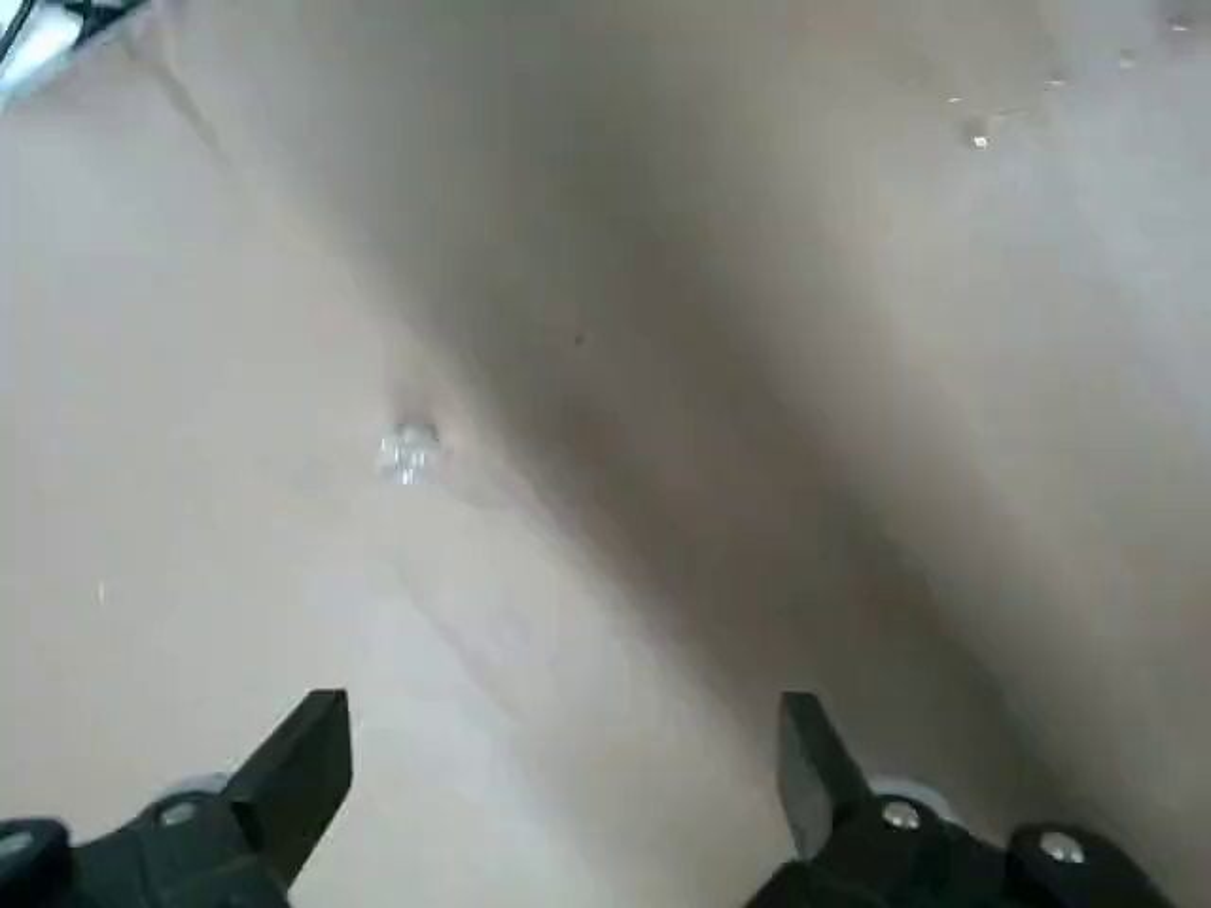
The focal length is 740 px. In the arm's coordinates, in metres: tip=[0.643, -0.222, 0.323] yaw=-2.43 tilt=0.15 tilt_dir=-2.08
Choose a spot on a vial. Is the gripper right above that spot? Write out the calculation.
Vial: at (409, 454)
Spot straight below the gripper: (533, 505)
Offset right in the image ≈ -0.078 m
Offset up in the image ≈ 0.034 m
Image right, in the arm's axes = (cos(yaw), sin(yaw)) = (cos(-2.43), sin(-2.43)) = (-0.757, -0.653)
Image up, in the arm's axes = (-sin(yaw), cos(yaw)) = (0.653, -0.757)
Move = offset right × image right + offset up × image up = -0.078 × (-0.757, -0.653) + 0.034 × (0.653, -0.757) = (0.081, 0.025) m
New position = tip + move = (0.643, -0.222) + (0.081, 0.025) = (0.724, -0.197) m
Length of the move = √(0.081² + 0.025²) = 0.085 m
Lined up (within 0.02 m)? 0.085 ≥ 0.02, so no
